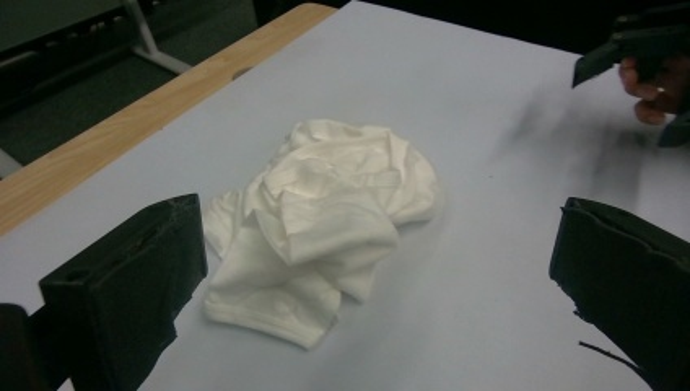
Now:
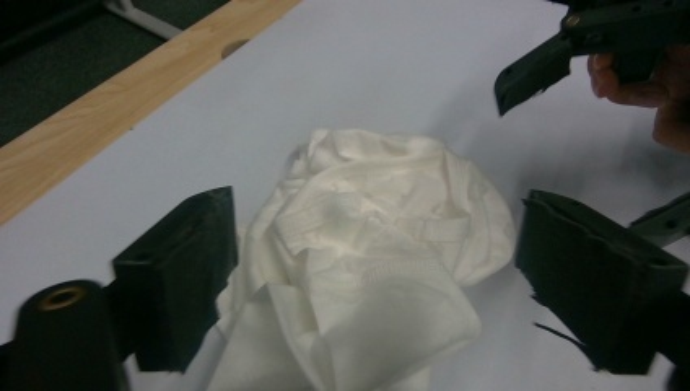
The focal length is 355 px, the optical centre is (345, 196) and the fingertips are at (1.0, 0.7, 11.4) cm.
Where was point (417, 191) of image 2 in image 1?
[368, 161]
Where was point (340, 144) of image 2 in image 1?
[313, 129]
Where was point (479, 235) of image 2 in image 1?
[408, 188]
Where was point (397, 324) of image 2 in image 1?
[337, 226]
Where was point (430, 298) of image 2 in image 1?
[361, 213]
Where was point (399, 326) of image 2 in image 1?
[338, 227]
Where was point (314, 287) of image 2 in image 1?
[286, 211]
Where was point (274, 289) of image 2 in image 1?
[259, 213]
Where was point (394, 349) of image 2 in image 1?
[335, 240]
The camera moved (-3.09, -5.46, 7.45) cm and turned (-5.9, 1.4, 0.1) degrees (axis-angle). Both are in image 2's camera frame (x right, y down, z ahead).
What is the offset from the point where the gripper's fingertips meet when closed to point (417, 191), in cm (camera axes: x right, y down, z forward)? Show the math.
Match in image 1: (368, 161)
Lens distortion: small
Without the rotation = (368, 161) rotated by (5.9, -1.4, -0.1) degrees = (359, 124)
Parallax in y = 124 - 191 = -67 px
Pixels from centre = 124 - 196 = -72 px
Depth = (focal length × move down - pixels from centre × move ahead) / parallax = (355 × (-5.46) - (-72) × 7.45) / (-67) = (-1938.3 - (-536.4)) / (-67) = -1401.9 / (-67) = 20.9 cm
Right of the camera = (x - centre x) × depth / focal length = (417 - 345) × 20.9 / 355 = 4.2 cm
Down from the camera = (y - centre y) × depth / focal length = (191 - 196) × 20.9 / 355 = -0.3 cm
Offset = (right, down, depth) - fingertips = (4.2, -0.3, 20.9) - (1.0, 0.7, 11.4) = (3.2, -1.0, 9.5) cm
Between the fingers? no
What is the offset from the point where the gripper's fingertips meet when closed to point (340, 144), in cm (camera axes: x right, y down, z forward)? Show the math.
Match in image 1: (313, 129)
Lens distortion: small
Without the rotation = (313, 129) rotated by (5.9, -1.4, -0.1) degrees = (303, 90)
Parallax in y = 90 - 144 = -54 px
Pixels from centre = 90 - 196 = -106 px
Depth = (focal length × move down - pixels from centre × move ahead) / parallax = (355 × (-5.46) - (-106) × 7.45) / (-54) = (-1938.3 - (-789.7)) / (-54) = -1148.6 / (-54) = 21.3 cm
Right of the camera = (x - centre x) × depth / focal length = (340 - 345) × 21.3 / 355 = -0.3 cm
Down from the camera = (y - centre y) × depth / focal length = (144 - 196) × 21.3 / 355 = -3.1 cm
Offset = (right, down, depth) - fingertips = (-0.3, -3.1, 21.3) - (1.0, 0.7, 11.4) = (-1.3, -3.8, 9.9) cm
Between the fingers? no
